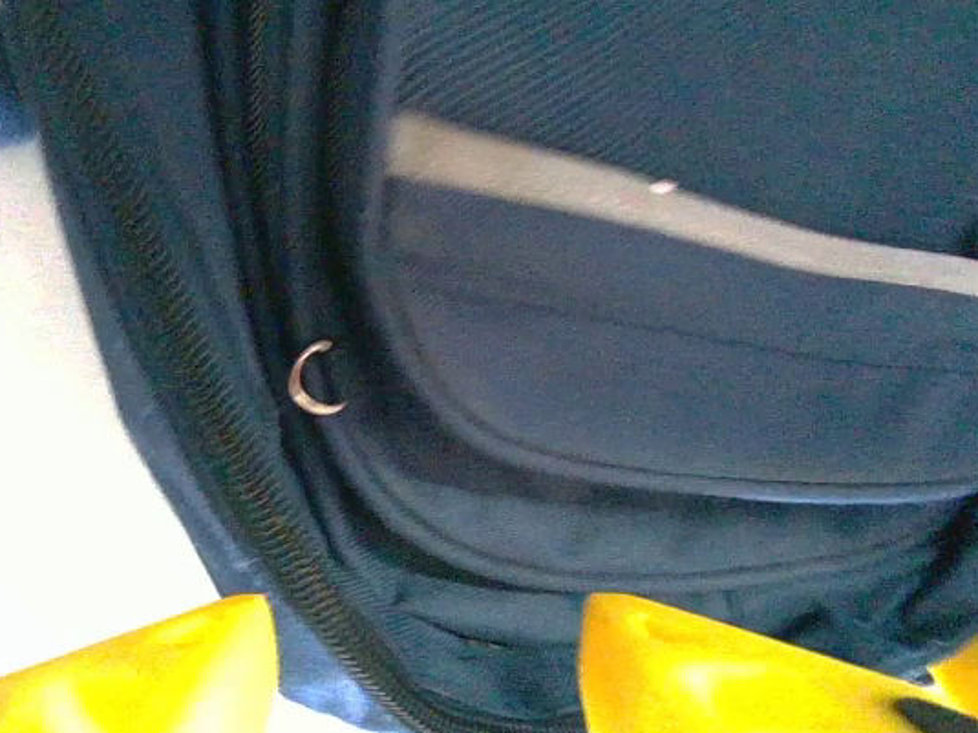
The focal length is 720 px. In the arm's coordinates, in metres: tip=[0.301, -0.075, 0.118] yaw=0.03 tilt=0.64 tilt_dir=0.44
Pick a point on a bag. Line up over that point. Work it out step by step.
Bag: pixel (624, 209)
Spot straight below the gripper: (324, 547)
Offset right in the image ≈ 0.078 m
Offset up in the image ≈ 0.054 m
Image right, in the arm's axes = (cos(yaw), sin(yaw)) = (cos(0.03), sin(0.03)) = (1.000, 0.030)
Image up, in the arm's axes = (-sin(yaw), cos(yaw)) = (-0.030, 1.000)
Move = offset right * image right + offset up * image up = 0.078 * (1.000, 0.030) + 0.054 * (-0.030, 1.000) = (0.076, 0.056) m
New position = tip + move = (0.301, -0.075) + (0.076, 0.056) = (0.377, -0.019) m
Length of the move = sqrt(0.076^2 + 0.056^2) = 0.094 m
Lined up before moving (within 0.02 m)? 0.094 >= 0.02, so no
